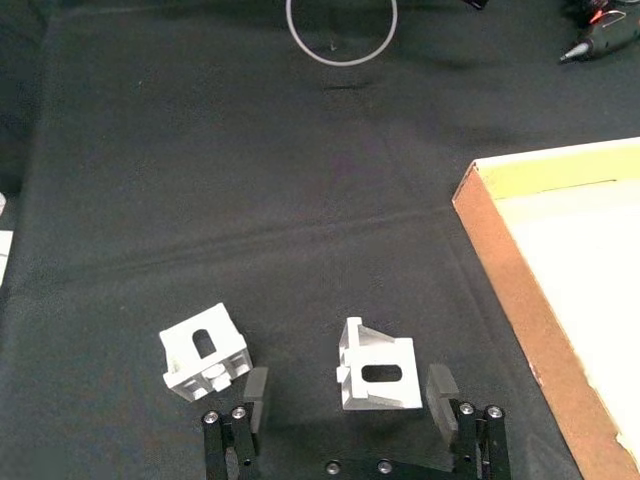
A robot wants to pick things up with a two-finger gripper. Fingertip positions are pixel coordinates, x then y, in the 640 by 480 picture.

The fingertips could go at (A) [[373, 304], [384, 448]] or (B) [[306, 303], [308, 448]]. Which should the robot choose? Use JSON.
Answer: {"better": "A", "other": "slips"}

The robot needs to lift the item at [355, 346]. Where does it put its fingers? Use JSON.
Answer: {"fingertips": [[364, 443], [367, 308]]}

